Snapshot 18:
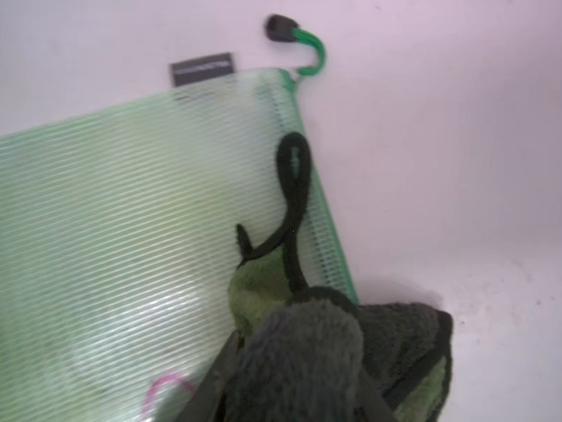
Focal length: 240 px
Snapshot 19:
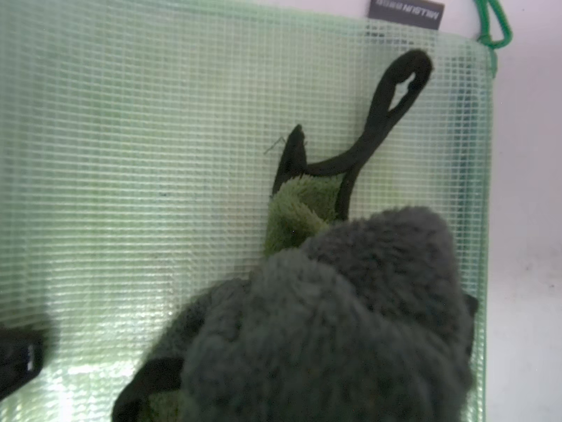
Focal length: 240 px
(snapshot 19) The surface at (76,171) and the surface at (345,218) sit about 121 millimetres from each other.
